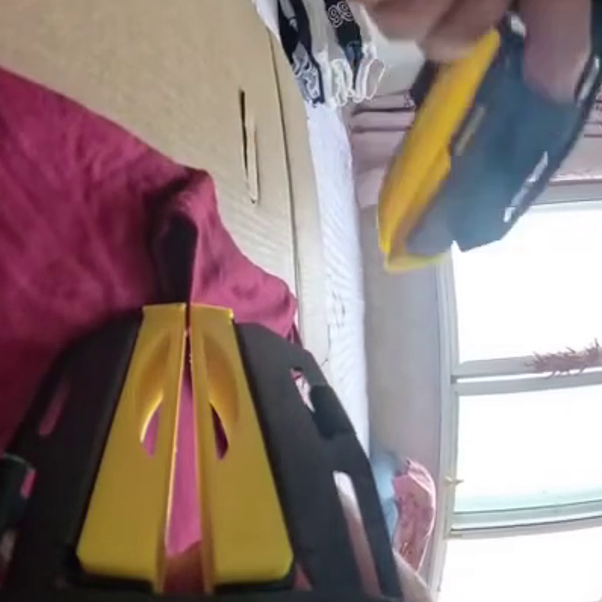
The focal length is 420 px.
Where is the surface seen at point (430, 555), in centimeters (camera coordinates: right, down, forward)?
(122.5, 212.6, 329.7)

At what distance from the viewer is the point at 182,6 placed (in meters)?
0.369

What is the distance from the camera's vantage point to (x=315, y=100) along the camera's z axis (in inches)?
54.67

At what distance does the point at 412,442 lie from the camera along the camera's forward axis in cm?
325.2

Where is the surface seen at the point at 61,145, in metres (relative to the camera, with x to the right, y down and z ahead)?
(-0.112, -0.077, 0.175)

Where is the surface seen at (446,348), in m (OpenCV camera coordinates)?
(1.117, 0.347, 3.206)

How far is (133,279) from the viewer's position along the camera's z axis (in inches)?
9.43

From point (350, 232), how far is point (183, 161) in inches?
78.48

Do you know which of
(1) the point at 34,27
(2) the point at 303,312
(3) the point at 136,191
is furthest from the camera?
(2) the point at 303,312

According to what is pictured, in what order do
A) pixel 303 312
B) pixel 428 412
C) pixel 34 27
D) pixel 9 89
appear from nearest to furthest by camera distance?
pixel 9 89
pixel 34 27
pixel 303 312
pixel 428 412

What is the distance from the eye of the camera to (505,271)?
333.6 cm

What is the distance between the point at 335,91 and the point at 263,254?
963mm

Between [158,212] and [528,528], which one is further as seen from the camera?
[528,528]

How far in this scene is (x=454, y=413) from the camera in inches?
128.35

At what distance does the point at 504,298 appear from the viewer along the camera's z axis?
334.7cm

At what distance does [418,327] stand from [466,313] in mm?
501

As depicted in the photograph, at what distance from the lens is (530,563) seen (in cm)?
334.8

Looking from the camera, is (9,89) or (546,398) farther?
(546,398)

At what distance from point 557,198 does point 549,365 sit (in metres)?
1.298

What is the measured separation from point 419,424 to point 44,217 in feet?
11.132

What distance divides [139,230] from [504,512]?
13.506 feet

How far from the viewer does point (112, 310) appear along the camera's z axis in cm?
21.7

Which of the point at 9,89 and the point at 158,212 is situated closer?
the point at 9,89
